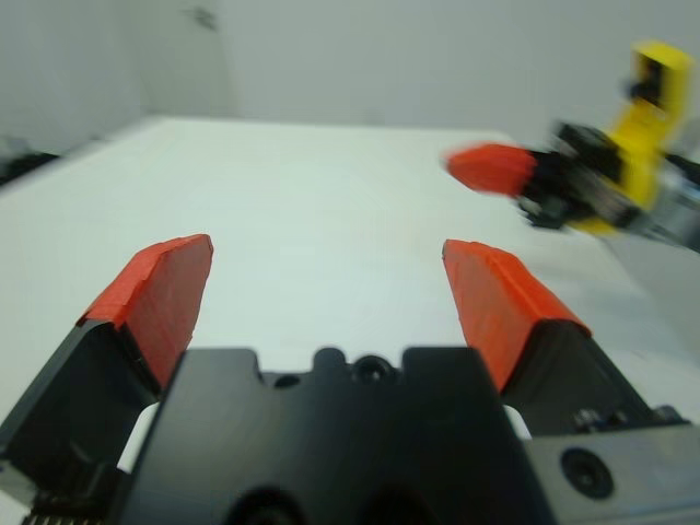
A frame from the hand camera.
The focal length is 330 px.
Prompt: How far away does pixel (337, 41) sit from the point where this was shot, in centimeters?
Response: The depth is 113.3 centimeters.

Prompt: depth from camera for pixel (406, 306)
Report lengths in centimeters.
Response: Its depth is about 28.7 centimeters.

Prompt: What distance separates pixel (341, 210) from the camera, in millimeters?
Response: 443 millimeters, roughly.

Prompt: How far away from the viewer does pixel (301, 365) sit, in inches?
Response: 9.2 inches.

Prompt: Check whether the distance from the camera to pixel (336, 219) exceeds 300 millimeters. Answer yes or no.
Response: Yes.

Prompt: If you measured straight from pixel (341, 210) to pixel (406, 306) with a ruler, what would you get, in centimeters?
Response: Estimated: 20.0 centimeters.

